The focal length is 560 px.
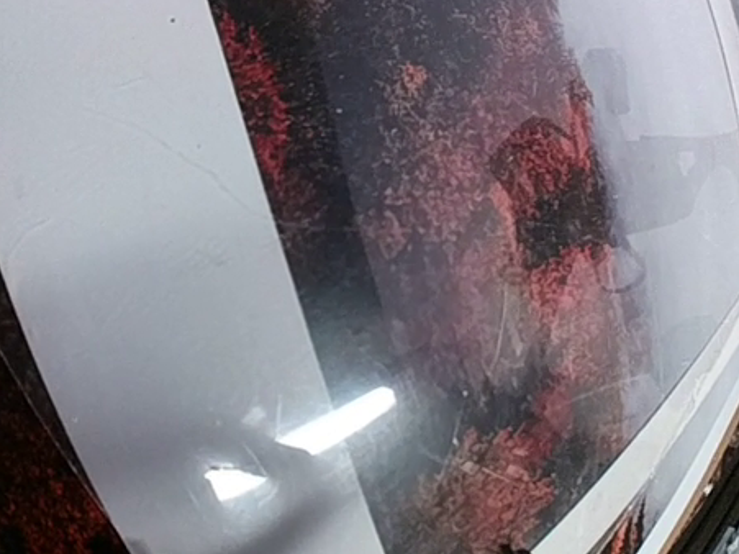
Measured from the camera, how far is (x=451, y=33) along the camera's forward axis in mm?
135

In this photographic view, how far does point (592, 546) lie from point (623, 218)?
0.386 ft

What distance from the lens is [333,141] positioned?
116 mm

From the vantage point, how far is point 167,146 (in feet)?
0.308

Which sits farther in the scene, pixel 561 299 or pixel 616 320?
pixel 616 320

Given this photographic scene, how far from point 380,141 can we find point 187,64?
0.046 metres

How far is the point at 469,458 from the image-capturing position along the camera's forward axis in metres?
0.138

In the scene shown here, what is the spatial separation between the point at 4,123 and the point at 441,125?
96mm

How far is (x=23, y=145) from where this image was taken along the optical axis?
78mm

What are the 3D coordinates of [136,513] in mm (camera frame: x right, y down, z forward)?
(-42, 43, 90)

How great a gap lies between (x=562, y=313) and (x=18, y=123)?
14.7 centimetres

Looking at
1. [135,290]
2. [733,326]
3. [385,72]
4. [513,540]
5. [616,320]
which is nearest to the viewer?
[135,290]

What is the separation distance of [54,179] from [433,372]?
0.299ft

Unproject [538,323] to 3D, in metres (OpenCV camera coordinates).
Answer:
(0.048, 0.013, 0.154)

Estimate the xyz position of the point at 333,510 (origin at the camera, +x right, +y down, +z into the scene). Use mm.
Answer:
(-7, 50, 114)

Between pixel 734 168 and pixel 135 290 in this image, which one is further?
pixel 734 168

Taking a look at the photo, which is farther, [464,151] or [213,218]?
[464,151]

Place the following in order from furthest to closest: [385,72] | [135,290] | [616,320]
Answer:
[616,320]
[385,72]
[135,290]

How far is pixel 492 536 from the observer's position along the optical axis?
0.143m

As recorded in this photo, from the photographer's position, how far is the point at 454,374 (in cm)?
13.5

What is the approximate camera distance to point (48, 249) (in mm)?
81

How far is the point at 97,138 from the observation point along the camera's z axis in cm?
8.6

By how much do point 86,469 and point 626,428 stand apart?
180 mm
